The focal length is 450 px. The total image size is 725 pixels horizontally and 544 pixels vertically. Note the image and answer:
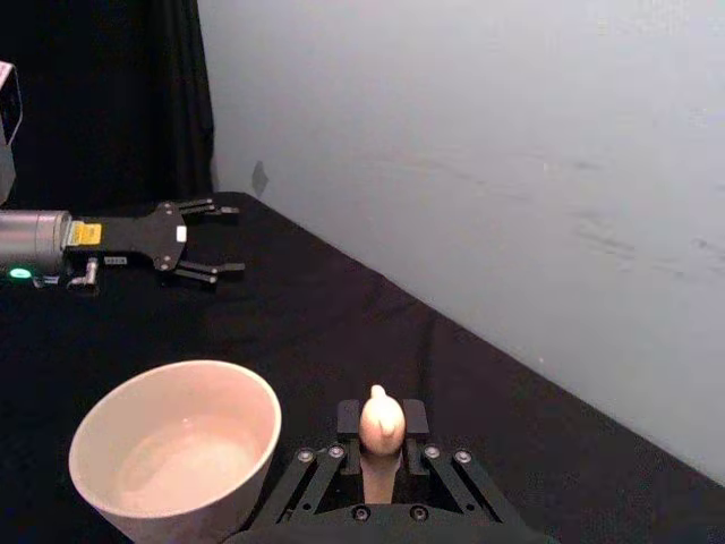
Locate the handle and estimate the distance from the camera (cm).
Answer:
(382, 425), 14.4 cm

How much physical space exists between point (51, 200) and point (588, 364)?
38.44 inches

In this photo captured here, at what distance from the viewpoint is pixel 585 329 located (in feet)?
1.399

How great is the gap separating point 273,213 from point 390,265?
30.3 centimetres

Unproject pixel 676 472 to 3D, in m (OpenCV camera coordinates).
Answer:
(0.261, 0.165, 0.364)

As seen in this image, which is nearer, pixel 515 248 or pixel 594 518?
pixel 594 518

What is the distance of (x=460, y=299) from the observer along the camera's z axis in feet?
1.777

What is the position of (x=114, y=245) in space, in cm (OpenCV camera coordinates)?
(-21.3, -2.4, 38.6)

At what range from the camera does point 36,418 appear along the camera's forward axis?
38.2cm

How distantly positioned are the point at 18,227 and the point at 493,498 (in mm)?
407

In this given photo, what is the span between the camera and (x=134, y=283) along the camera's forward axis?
59.5cm

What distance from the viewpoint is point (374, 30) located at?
0.536 meters

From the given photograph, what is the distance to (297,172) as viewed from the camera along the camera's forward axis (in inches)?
29.80

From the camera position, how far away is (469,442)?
1.272ft

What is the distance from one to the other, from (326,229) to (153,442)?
0.454 metres

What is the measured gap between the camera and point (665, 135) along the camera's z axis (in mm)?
336

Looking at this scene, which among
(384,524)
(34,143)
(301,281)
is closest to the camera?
(384,524)

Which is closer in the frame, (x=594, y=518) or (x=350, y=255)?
(x=594, y=518)
